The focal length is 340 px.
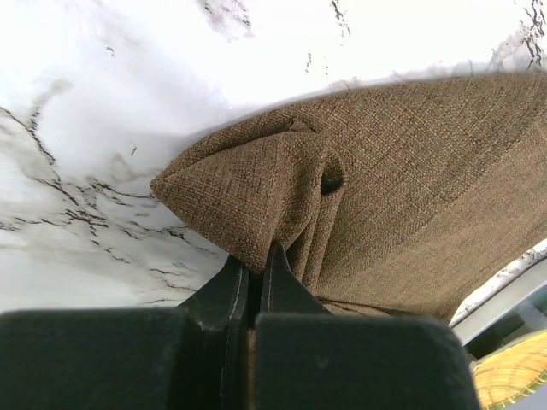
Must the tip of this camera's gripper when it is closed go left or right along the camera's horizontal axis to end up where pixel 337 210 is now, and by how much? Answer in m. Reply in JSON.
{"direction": "right", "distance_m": 0.035}

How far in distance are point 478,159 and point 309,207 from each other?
3.50 inches

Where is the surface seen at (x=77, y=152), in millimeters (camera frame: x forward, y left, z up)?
(106, 63, 18)

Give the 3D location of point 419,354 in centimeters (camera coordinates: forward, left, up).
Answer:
(3.1, -1.3, -1.3)

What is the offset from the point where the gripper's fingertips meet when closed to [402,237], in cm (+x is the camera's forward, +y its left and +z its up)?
(2.7, -7.3, 0.4)

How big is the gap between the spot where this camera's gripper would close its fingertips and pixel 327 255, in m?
0.040

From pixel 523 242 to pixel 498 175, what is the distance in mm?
99

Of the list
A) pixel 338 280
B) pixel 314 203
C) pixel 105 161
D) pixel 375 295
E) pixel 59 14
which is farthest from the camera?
pixel 375 295

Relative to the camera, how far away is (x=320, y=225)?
0.499 ft

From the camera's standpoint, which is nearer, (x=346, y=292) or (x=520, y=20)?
(x=520, y=20)

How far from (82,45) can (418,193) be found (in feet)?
0.474

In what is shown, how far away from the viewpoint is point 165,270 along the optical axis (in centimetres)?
15.0

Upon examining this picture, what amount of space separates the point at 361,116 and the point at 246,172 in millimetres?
51

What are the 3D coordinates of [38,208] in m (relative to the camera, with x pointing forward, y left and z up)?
(0.113, 0.081, 0.000)

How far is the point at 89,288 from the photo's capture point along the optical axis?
142 millimetres

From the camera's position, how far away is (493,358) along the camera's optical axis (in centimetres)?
31.2

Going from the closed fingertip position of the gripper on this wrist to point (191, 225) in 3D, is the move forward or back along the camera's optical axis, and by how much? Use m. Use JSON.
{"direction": "back", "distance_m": 0.030}

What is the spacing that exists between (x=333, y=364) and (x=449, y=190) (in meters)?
0.158

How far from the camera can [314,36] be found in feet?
0.352

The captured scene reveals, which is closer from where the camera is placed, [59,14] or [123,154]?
[59,14]

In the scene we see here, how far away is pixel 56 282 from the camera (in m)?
0.135

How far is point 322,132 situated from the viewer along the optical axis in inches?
5.09

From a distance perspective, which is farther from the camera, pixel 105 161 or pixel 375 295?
pixel 375 295

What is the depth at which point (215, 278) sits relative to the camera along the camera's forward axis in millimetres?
101

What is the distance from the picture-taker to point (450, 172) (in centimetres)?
15.8

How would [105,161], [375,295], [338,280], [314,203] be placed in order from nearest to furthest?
[105,161]
[314,203]
[338,280]
[375,295]
